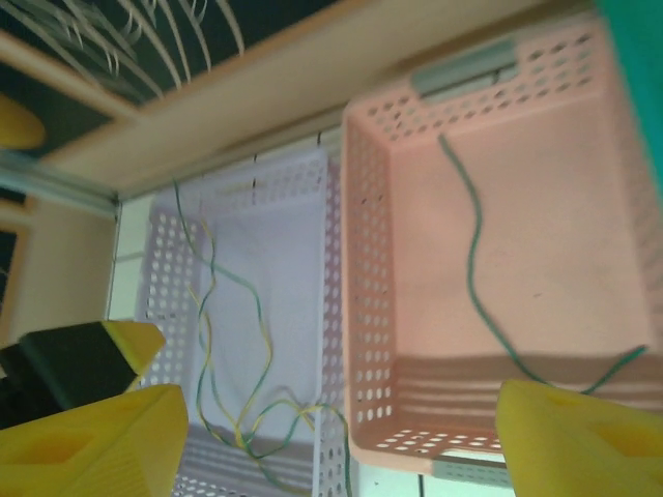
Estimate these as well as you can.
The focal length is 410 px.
Query: Relative to where the hand is now, is the pink basket located at [373, 311] left or right?
Result: Pretty sure it's right.
Query: What is the depth gap between the gripper fingertips and the pink basket located at [373, 311], along the approach direction only?
Result: Around 22.2 cm to go.
